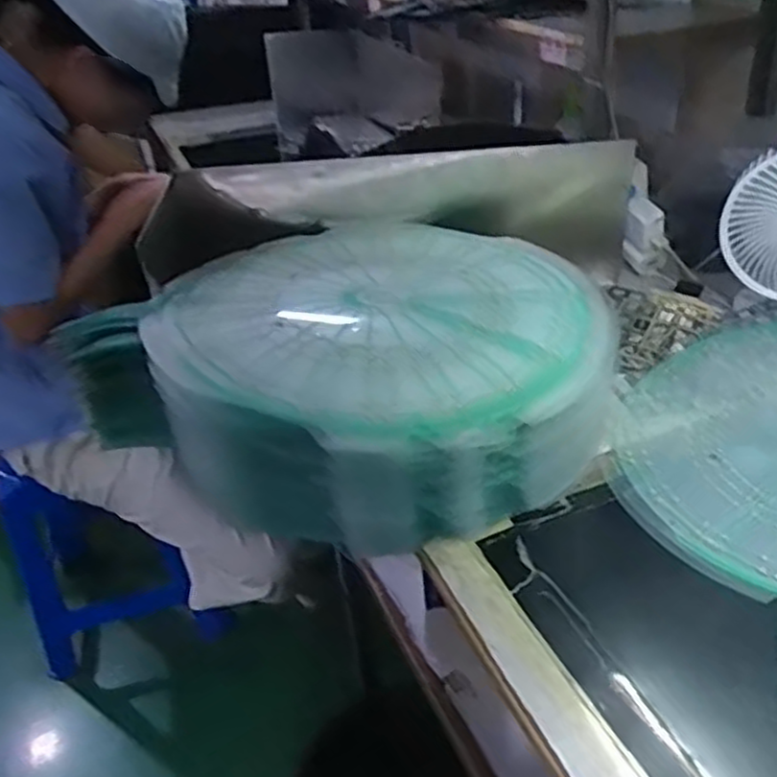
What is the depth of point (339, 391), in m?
0.593
